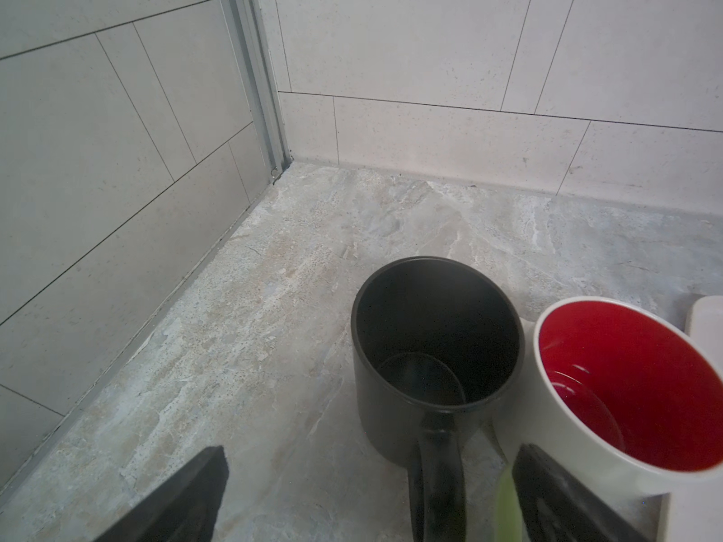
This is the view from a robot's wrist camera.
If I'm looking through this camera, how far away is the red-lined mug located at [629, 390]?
16.8 cm
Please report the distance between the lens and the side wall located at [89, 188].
26.4 cm
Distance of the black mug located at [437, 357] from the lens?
22.4 cm
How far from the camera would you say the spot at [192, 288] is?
29.3 cm
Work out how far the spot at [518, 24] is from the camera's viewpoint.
31.4 cm
